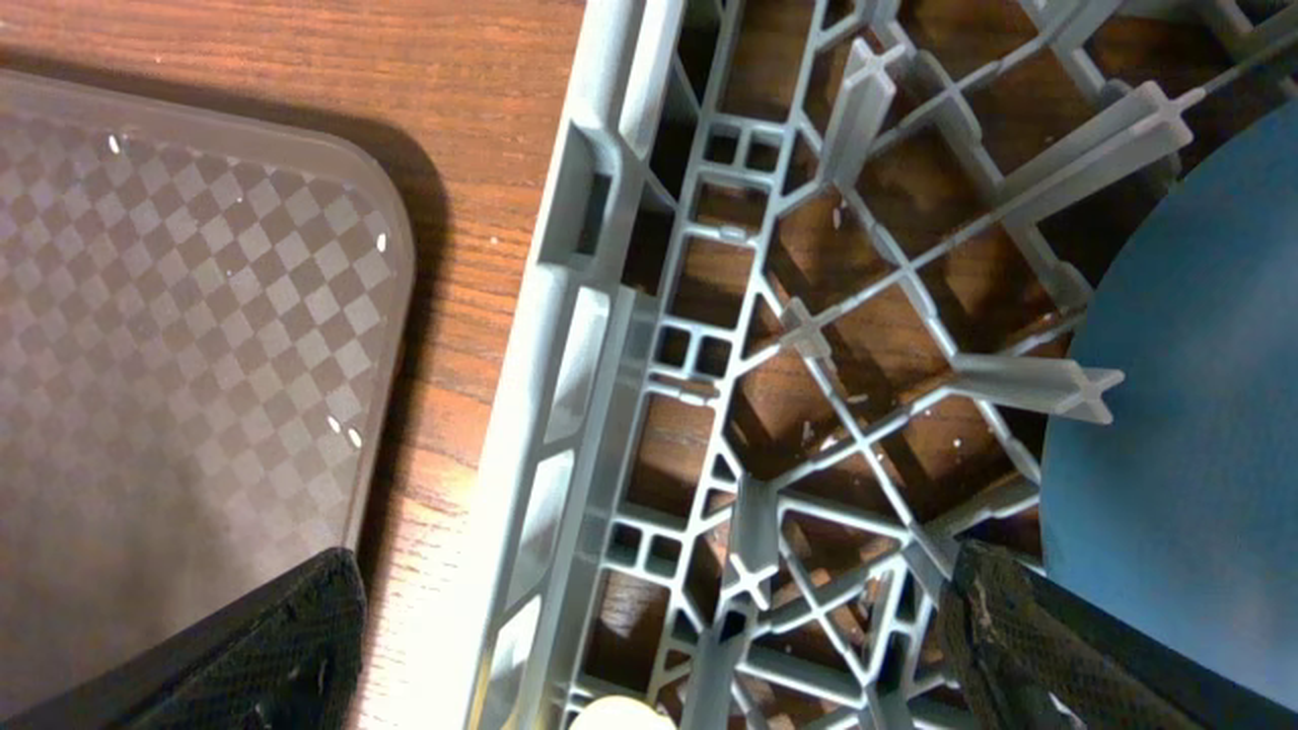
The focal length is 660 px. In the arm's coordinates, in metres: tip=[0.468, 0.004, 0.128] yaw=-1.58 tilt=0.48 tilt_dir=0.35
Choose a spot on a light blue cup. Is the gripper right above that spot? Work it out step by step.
Light blue cup: at (1169, 487)
Going straight down, the gripper lands at: (709, 479)
Offset right in the image: about 0.094 m
Offset up in the image: about 0.013 m
Image right, in the arm's axes = (cos(yaw), sin(yaw)) = (cos(-1.58), sin(-1.58)) = (-0.009, -1.000)
Image up, in the arm's axes = (-sin(yaw), cos(yaw)) = (1.000, -0.009)
Move = offset right * image right + offset up * image up = 0.094 * (-0.009, -1.000) + 0.013 * (1.000, -0.009) = (0.012, -0.094) m
Target = tip + move = (0.468, 0.004) + (0.012, -0.094) = (0.480, -0.090) m
Distance to move = sqrt(0.012^2 + (-0.094)^2) = 0.095 m
Lined up (within 0.02 m)? 0.095 >= 0.02, so no
